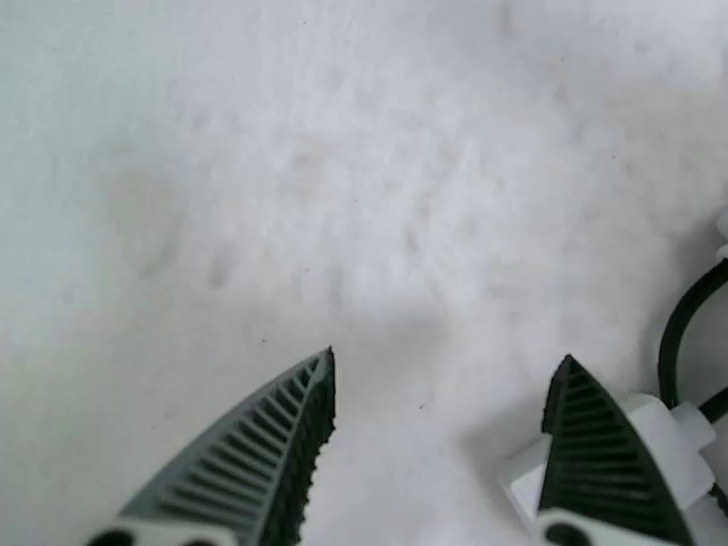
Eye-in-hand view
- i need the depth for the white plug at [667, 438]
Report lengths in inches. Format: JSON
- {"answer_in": 4.8}
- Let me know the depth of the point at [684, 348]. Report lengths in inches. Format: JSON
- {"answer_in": 5.6}
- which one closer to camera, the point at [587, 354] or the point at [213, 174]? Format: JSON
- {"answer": "point at [587, 354]"}
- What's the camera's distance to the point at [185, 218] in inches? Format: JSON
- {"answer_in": 6.6}
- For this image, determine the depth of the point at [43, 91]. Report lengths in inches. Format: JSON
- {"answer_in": 7.2}
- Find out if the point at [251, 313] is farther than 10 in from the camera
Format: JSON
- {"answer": false}
